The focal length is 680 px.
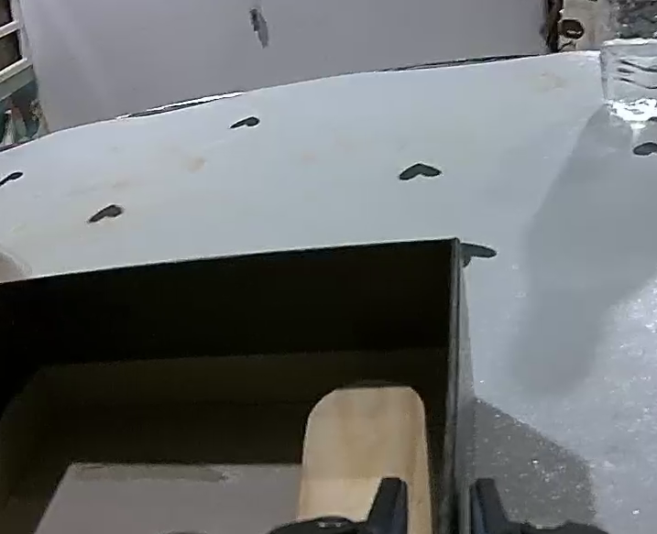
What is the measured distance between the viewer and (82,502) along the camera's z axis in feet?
0.791

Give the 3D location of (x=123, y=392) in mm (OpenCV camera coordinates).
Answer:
(-88, 51, 279)

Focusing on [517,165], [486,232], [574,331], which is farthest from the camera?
[517,165]

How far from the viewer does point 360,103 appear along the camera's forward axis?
0.590 meters

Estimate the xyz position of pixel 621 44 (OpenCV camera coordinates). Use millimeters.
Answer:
(206, -167, 446)

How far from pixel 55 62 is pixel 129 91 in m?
0.201

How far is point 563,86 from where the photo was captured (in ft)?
1.791

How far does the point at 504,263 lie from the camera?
329 mm

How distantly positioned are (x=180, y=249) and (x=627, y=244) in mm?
258

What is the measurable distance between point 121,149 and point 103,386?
1.274ft

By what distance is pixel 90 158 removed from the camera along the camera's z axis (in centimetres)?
62.2

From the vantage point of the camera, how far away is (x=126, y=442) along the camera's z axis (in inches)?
10.40

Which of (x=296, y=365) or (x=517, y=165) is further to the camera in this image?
(x=517, y=165)

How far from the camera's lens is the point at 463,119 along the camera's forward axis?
1.674 feet

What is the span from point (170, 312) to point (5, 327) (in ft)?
0.263

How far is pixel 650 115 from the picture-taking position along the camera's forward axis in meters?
0.462

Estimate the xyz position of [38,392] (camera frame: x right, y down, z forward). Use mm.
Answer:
(-131, 52, 281)

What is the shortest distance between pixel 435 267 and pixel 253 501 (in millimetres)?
102

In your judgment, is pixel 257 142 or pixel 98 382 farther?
pixel 257 142

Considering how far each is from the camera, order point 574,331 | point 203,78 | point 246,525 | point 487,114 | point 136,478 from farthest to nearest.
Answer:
point 203,78
point 487,114
point 574,331
point 136,478
point 246,525

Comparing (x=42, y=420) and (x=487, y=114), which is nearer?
(x=42, y=420)

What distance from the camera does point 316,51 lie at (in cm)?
135.2

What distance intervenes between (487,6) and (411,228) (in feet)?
3.444
